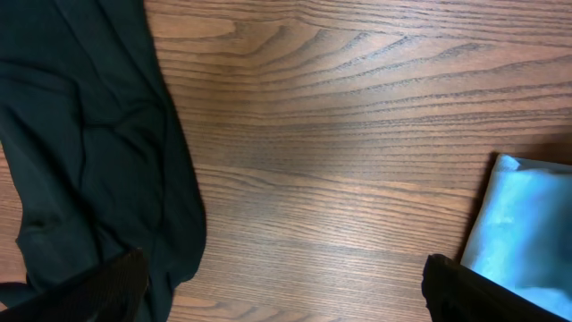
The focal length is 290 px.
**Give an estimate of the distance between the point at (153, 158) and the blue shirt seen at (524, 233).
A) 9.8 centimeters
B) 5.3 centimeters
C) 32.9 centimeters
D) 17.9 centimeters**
C) 32.9 centimeters

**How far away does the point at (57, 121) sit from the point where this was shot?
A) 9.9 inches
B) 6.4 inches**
A) 9.9 inches

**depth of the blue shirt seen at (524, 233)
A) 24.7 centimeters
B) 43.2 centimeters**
A) 24.7 centimeters

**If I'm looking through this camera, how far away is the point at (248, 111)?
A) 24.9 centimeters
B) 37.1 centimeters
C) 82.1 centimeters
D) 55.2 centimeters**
A) 24.9 centimeters

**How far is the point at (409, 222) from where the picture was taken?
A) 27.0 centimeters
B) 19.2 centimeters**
A) 27.0 centimeters

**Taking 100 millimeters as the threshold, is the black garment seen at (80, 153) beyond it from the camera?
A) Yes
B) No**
A) Yes

